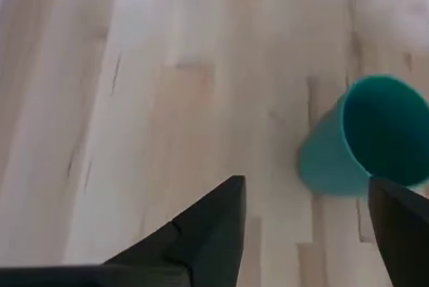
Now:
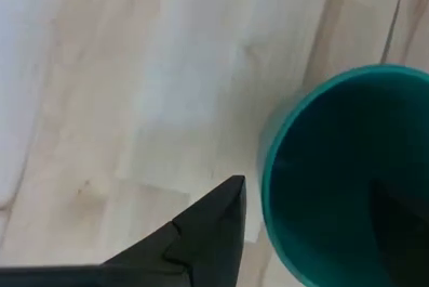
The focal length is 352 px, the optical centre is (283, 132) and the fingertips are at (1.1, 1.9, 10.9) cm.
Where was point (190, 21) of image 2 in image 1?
[233, 105]
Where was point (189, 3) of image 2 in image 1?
[230, 95]
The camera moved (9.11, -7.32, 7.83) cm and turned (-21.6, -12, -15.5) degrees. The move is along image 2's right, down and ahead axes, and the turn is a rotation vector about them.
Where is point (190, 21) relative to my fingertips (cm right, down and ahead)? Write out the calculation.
Match in image 1: (233, 105)
Lens distortion: small
Without the rotation = (233, 105) rotated by (21.6, 12, 15.5) degrees = (335, -42)
Disparity in x = 335 - 190 = 145 px
Pixels from centre = 335 - 283 = 52 px
Depth = (focal length * move right - pixels from centre * move ahead) / disparity = (352 * 9.11 - 52 * 7.83) / 145 = (3206.72 - 407.16) / 145 = 2799.56 / 145 = 19.3 cm
Right of the camera = (x - centre x) * depth / focal length = (190 - 283) * 19.3 / 352 = -5.1 cm
Down from the camera = (y - centre y) * depth / focal length = (21 - 132) * 19.3 / 352 = -6.1 cm
Offset = (right, down, depth) - fingertips = (-5.1, -6.1, 19.3) - (1.1, 1.9, 10.9) = (-6.2, -8.0, 8.4) cm
Would closing now pinch that exact spot? no
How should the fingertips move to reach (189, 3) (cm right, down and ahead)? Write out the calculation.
Match in image 1: (230, 95)
Lens distortion: small
Without the rotation = (230, 95) rotated by (21.6, 12, 15.5) degrees = (335, -55)
Disparity in x = 335 - 189 = 146 px
Pixels from centre = 335 - 283 = 52 px
Depth = (focal length * move right - pixels from centre * move ahead) / disparity = (352 * 9.11 - 52 * 7.83) / 146 = (3206.72 - 407.16) / 146 = 2799.56 / 146 = 19.2 cm
Right of the camera = (x - centre x) * depth / focal length = (189 - 283) * 19.2 / 352 = -5.1 cm
Down from the camera = (y - centre y) * depth / focal length = (3 - 132) * 19.2 / 352 = -7.0 cm
Offset = (right, down, depth) - fingertips = (-5.1, -7.0, 19.2) - (1.1, 1.9, 10.9) = (-6.2, -8.9, 8.3) cm
Would closing now pinch that exact spot? no
